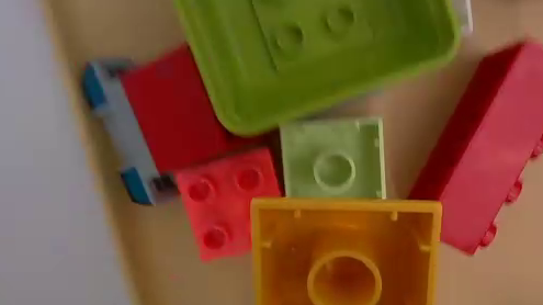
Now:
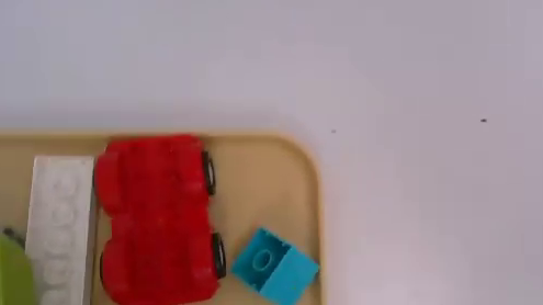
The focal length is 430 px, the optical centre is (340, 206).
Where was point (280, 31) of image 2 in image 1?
out of view
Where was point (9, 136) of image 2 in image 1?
out of view
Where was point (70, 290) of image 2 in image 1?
out of view
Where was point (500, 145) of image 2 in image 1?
out of view
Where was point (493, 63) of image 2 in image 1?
out of view
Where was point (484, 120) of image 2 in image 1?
out of view
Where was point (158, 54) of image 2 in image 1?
out of view
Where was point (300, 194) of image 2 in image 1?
out of view
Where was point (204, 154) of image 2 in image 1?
out of view
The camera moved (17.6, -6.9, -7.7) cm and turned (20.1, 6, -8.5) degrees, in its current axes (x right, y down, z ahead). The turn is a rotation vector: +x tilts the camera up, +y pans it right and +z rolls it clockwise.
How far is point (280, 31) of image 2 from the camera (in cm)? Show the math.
Same point in image 1: out of view, so can't triangulate
Estimated depth ~ 29.0 cm
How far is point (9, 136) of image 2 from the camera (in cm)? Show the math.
Same point in image 1: out of view, so can't triangulate
Estimated depth ~ 25.0 cm
